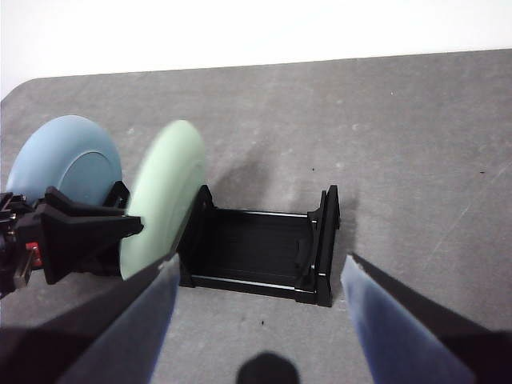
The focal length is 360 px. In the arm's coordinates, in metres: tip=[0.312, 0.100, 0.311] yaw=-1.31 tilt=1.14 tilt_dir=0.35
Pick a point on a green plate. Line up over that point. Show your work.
Green plate: at (159, 200)
Spot straight below the gripper: below the image
Gap right in the image ~ -0.113 m
Gap up in the image ~ 0.145 m
Image right, in the arm's axes = (cos(yaw), sin(yaw)) = (cos(-1.31), sin(-1.31)) = (0.258, -0.966)
Image up, in the arm's axes = (-sin(yaw), cos(yaw)) = (0.966, 0.258)
Move = gap right * image right + gap up * image up = -0.113 * (0.258, -0.966) + 0.145 * (0.966, 0.258) = (0.111, 0.147) m
Goal = tip + move = (0.312, 0.100) + (0.111, 0.147) = (0.423, 0.247) m
Length of the move = sqrt(0.111**2 + 0.147**2) = 0.184 m
Already lined up (within 0.02 m)? 0.184 >= 0.02, so no
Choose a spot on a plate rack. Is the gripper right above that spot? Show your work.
Plate rack: at (264, 240)
Spot straight below the gripper: below the image
Gap right in the image ~ -0.043 m
Gap up in the image ~ 0.208 m
Image right, in the arm's axes = (cos(yaw), sin(yaw)) = (cos(-1.31), sin(-1.31)) = (0.258, -0.966)
Image up, in the arm's axes = (-sin(yaw), cos(yaw)) = (0.966, 0.258)
Move = gap right * image right + gap up * image up = -0.043 * (0.258, -0.966) + 0.208 * (0.966, 0.258) = (0.190, 0.095) m
Goal = tip + move = (0.312, 0.100) + (0.190, 0.095) = (0.502, 0.195) m
Length of the move = sqrt(0.190**2 + 0.095**2) = 0.212 m
Lined up (within 0.02 m)? 0.212 >= 0.02, so no
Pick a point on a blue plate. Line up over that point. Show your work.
Blue plate: at (65, 164)
Spot straight below the gripper: below the image
Gap right in the image ~ -0.235 m
Gap up in the image ~ 0.214 m
Image right, in the arm's axes = (cos(yaw), sin(yaw)) = (cos(-1.31), sin(-1.31)) = (0.258, -0.966)
Image up, in the arm's axes = (-sin(yaw), cos(yaw)) = (0.966, 0.258)
Move = gap right * image right + gap up * image up = -0.235 * (0.258, -0.966) + 0.214 * (0.966, 0.258) = (0.146, 0.282) m
Goal = tip + move = (0.312, 0.100) + (0.146, 0.282) = (0.458, 0.382) m
Length of the move = sqrt(0.146**2 + 0.282**2) = 0.318 m
Already lined up (within 0.02 m)? 0.318 >= 0.02, so no
